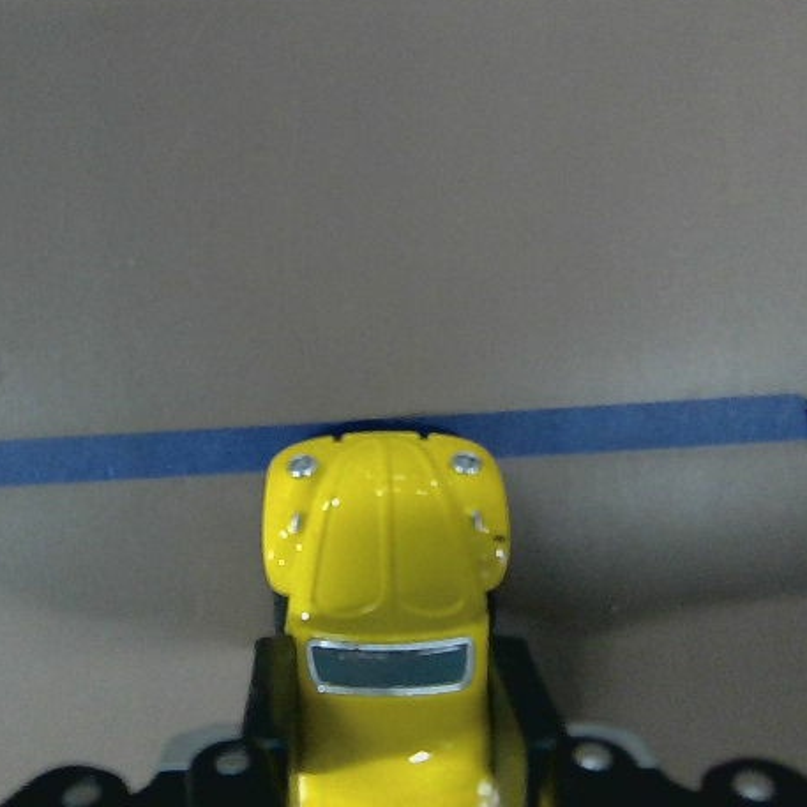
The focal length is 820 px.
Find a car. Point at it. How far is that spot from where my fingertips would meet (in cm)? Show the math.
Where the fingertips would meet: at (398, 679), depth ≈ 16.0 cm
Car: at (387, 523), depth ≈ 14.9 cm
Forward = object depth − fingertip depth = 14.9 − 16.0 = -1.1 cm
Right of the fingertips ≈ -0.3 cm
Down from the fingertips ≈ -3.3 cm
Straight-line distance = √(forward² + right² + down²) = √((-1.1)² + (-0.3)² + (-3.3)²) = 3.5 cm
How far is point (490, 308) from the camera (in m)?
0.175
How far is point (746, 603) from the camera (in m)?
0.180
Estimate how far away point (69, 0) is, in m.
0.170
